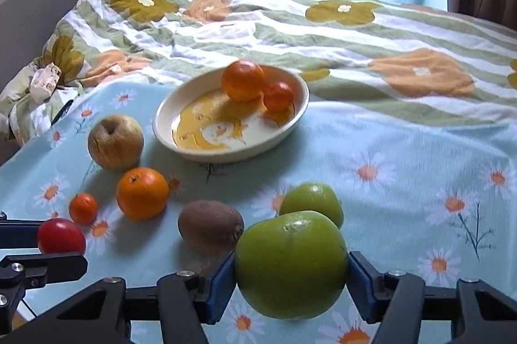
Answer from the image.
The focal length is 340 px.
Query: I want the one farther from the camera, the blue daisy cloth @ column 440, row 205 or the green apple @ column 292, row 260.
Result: The blue daisy cloth.
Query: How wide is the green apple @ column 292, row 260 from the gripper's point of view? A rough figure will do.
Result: 4 cm.
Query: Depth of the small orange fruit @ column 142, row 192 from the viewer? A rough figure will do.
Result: 31 cm.
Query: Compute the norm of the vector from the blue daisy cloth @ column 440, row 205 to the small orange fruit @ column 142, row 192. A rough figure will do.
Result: 30 cm.
